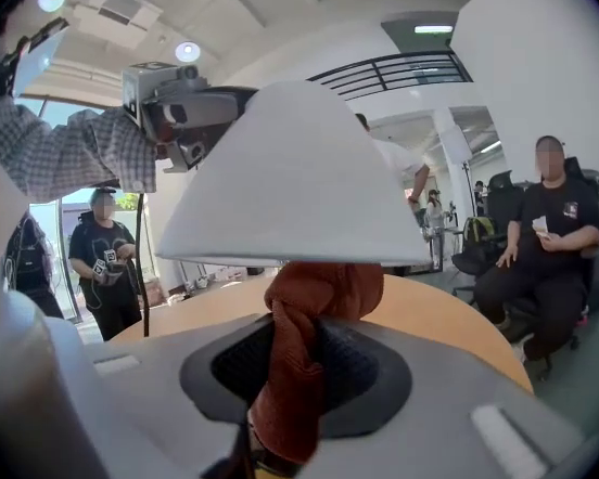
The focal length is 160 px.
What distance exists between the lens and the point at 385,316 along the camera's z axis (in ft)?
1.050

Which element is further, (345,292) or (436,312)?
(436,312)

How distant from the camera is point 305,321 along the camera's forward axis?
95 mm

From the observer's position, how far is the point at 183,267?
3.225 meters

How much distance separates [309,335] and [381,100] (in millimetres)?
2953

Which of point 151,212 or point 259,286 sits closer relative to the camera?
point 259,286

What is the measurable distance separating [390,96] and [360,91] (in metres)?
0.516

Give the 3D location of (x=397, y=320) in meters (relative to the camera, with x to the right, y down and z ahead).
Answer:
(0.206, 0.171, 0.296)

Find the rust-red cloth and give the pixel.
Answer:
(318,288)

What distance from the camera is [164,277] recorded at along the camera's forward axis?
2.830 meters

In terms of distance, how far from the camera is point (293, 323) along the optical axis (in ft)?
0.305

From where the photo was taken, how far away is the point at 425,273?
6.843ft

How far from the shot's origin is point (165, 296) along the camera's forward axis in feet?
8.803

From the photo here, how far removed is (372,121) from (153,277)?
470.7 cm

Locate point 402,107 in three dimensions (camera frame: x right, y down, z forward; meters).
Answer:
(1.455, -1.866, 1.711)

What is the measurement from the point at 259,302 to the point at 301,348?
471mm

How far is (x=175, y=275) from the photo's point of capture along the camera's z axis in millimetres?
3039

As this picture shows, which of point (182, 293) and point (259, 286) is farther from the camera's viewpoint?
point (182, 293)
